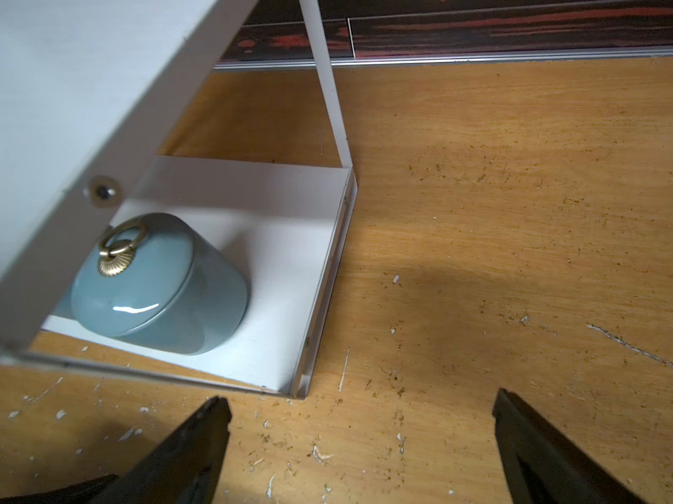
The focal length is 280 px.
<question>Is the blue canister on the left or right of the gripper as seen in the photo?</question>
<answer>left</answer>
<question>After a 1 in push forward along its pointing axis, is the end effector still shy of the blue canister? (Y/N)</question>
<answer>Y</answer>
